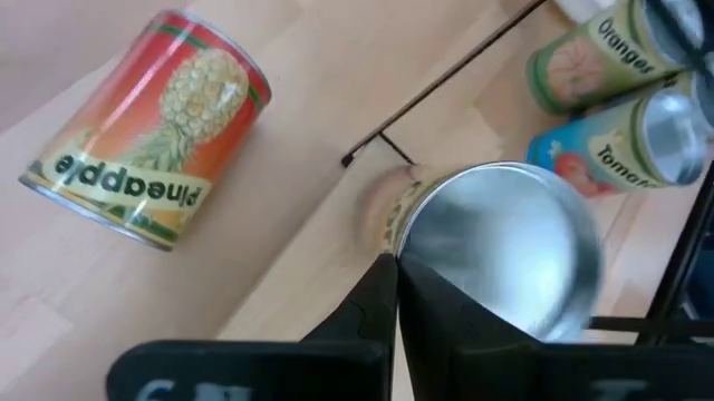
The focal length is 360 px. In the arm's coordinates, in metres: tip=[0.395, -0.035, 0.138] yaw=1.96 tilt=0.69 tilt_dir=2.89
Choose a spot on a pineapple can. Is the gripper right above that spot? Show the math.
Pineapple can: at (146, 145)
Going straight down, the gripper lands at: (305, 269)
Offset right in the picture ≈ -0.075 m
Offset up in the picture ≈ 0.051 m
Picture right, in the arm's axes = (cos(yaw), sin(yaw)) = (cos(1.96), sin(1.96)) = (-0.379, 0.925)
Picture up, in the arm's axes = (-sin(yaw), cos(yaw)) = (-0.925, -0.379)
Move = offset right × picture right + offset up × picture up = -0.075 × (-0.379, 0.925) + 0.051 × (-0.925, -0.379) = (-0.019, -0.089) m
Goal = tip + move = (0.395, -0.035) + (-0.019, -0.089) = (0.376, -0.124) m
Distance to move = √((-0.019)² + (-0.089)²) = 0.091 m
Lined up (within 0.02 m)? 0.091 ≥ 0.02, so no
